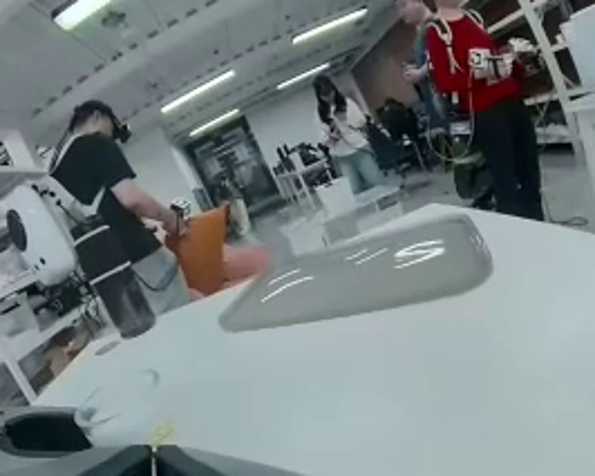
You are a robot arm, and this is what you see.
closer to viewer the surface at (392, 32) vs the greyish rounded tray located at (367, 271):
the greyish rounded tray located at (367, 271)
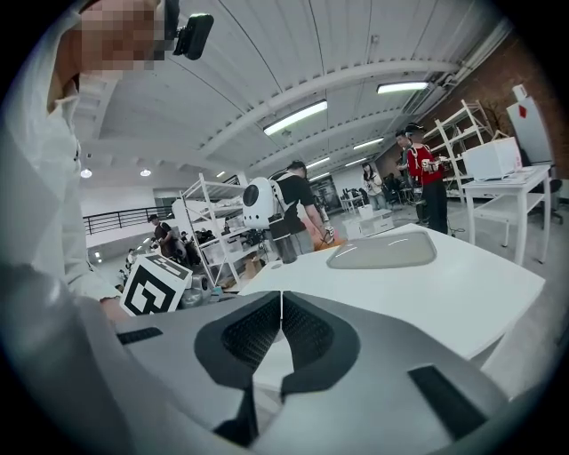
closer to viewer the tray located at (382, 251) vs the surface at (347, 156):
the tray located at (382, 251)
